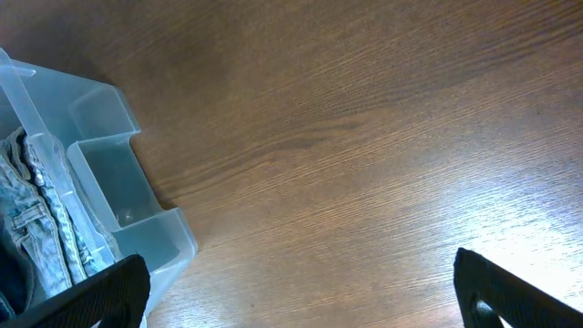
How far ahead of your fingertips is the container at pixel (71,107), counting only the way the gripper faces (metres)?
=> 0.283
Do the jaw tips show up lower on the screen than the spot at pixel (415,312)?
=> no
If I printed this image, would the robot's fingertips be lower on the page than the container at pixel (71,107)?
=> yes
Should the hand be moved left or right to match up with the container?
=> left
